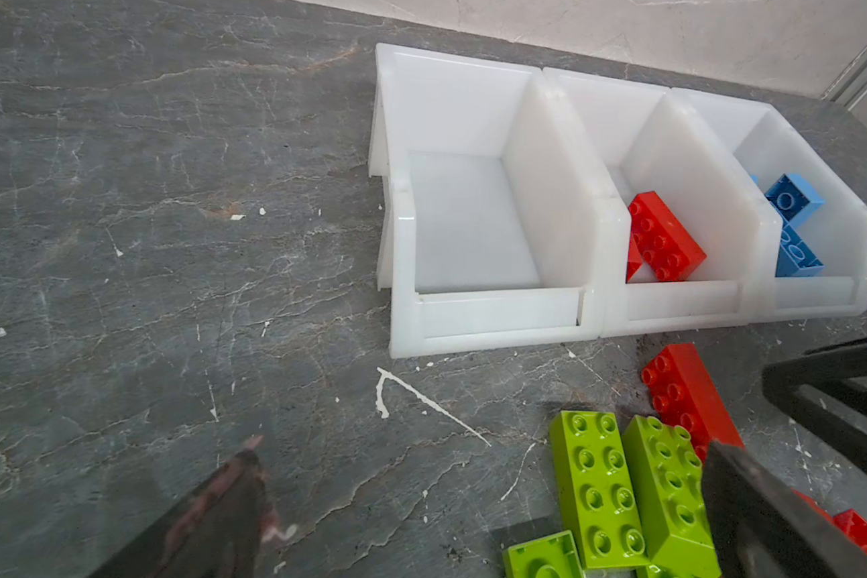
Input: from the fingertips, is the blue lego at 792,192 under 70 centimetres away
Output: yes
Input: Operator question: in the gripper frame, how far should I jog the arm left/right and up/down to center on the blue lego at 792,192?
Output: right by 25.0 centimetres and down by 5.3 centimetres
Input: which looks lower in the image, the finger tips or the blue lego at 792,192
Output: the finger tips
